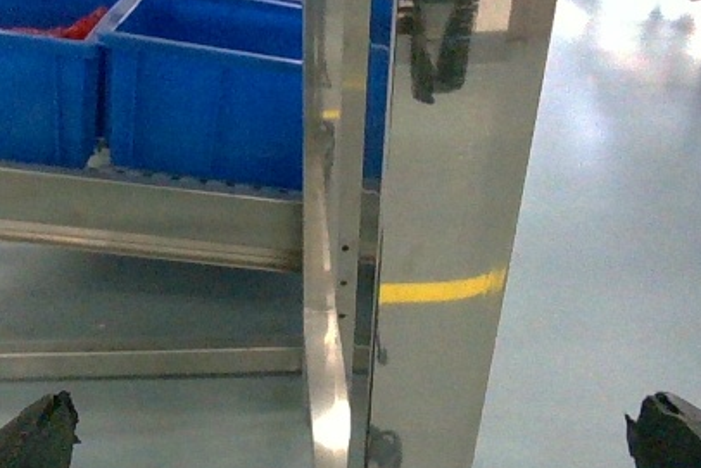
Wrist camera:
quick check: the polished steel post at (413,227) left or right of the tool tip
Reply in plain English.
Horizontally, the polished steel post at (413,227) is offset from the gripper to the right.
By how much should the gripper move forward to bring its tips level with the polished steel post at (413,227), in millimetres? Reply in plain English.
The remaining forward travel before the fingers are even with the polished steel post at (413,227) is 90 millimetres.
